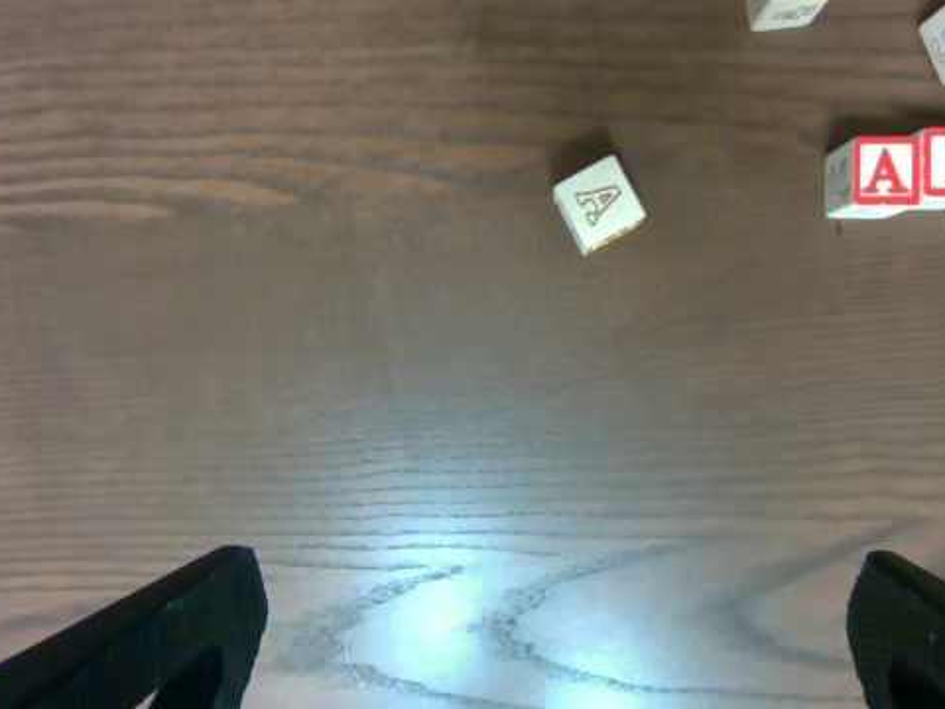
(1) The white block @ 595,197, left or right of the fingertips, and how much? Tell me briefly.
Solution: Roughly 0.020 metres right for the white block @ 595,197.
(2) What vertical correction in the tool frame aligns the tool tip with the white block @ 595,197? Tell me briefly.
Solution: A correction of 0.012 metres up.
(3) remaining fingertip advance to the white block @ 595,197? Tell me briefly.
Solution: 0.205 metres along the approach axis.
